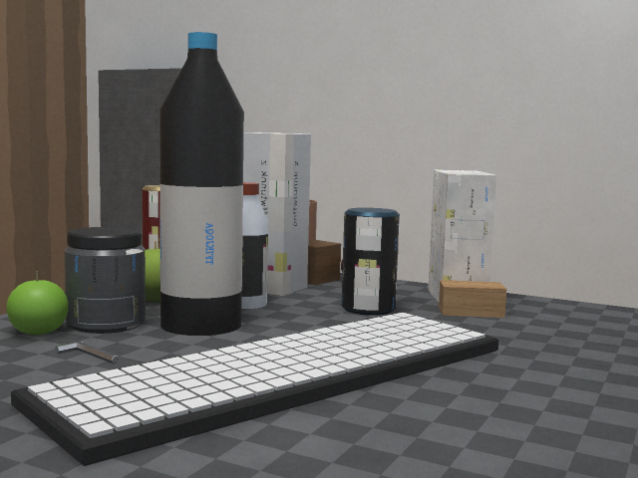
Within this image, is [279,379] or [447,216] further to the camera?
[447,216]

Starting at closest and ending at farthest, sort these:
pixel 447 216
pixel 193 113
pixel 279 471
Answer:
pixel 279 471
pixel 193 113
pixel 447 216

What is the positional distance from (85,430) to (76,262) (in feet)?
1.019

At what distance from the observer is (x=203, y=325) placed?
77.3 cm

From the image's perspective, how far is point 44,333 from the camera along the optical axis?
75.2 centimetres

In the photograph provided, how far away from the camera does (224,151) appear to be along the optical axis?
0.757 metres

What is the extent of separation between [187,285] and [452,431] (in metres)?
0.335

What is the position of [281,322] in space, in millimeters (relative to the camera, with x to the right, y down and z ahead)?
(-42, 94, 840)

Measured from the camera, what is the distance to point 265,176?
37.88 inches

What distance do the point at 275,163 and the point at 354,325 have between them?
0.277 m

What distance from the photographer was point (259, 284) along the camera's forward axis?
901mm

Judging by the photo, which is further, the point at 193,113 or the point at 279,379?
the point at 193,113

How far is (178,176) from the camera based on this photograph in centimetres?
75.4

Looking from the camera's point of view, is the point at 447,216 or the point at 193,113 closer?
the point at 193,113

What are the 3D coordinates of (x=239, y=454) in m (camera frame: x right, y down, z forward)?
(-0.053, 0.143, 0.493)

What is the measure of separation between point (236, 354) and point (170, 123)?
0.819 feet

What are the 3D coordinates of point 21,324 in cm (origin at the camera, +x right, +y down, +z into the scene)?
(-29.6, 8.5, 73.6)

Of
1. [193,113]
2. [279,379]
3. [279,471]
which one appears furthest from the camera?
[193,113]

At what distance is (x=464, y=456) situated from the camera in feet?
1.644

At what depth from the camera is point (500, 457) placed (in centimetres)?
50.1

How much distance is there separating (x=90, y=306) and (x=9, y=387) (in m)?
0.167

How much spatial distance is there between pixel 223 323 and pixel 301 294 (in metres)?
0.219

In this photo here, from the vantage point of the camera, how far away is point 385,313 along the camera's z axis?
0.887m
